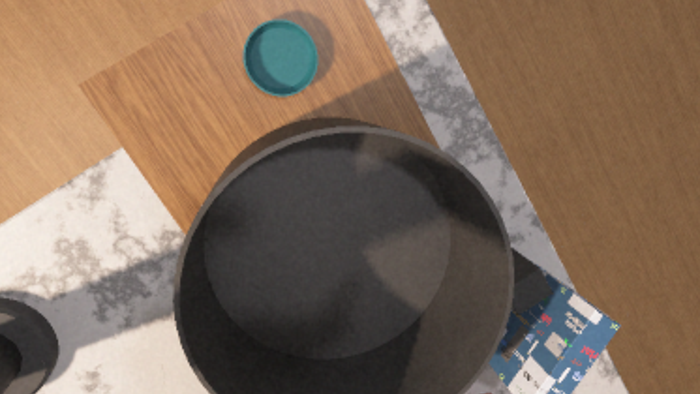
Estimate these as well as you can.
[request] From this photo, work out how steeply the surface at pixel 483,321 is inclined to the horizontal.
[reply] 88 deg.
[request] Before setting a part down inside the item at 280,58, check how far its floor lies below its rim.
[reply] 12 mm.
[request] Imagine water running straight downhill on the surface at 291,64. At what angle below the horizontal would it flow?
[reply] 0 deg.
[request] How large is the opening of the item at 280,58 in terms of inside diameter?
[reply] 54 mm.
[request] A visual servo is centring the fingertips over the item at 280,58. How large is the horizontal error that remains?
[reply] 73 mm.
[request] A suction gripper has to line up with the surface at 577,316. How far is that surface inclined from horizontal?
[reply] 89 deg.
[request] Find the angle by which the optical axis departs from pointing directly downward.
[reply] 15 deg.
